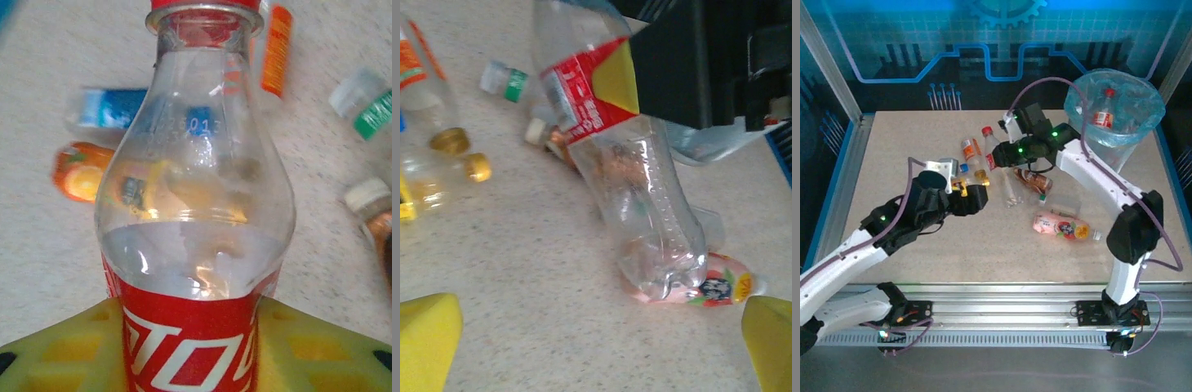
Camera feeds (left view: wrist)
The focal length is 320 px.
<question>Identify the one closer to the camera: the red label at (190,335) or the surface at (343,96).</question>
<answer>The closer one is the red label at (190,335).</answer>
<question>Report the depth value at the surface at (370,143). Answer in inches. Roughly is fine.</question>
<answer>Maybe 11 inches.</answer>
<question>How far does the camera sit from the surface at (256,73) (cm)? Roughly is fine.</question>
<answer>Estimated at 27 centimetres.</answer>
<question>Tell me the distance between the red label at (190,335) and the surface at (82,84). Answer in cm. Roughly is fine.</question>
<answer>Straight line: 41 centimetres.</answer>
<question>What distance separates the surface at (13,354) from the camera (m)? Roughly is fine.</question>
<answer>Its depth is about 0.06 metres.</answer>
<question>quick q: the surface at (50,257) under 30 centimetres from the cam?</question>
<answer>No</answer>
